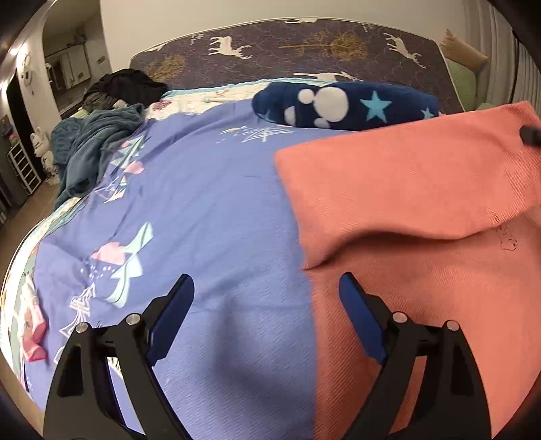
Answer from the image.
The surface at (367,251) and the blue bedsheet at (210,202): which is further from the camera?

Looks like the blue bedsheet at (210,202).

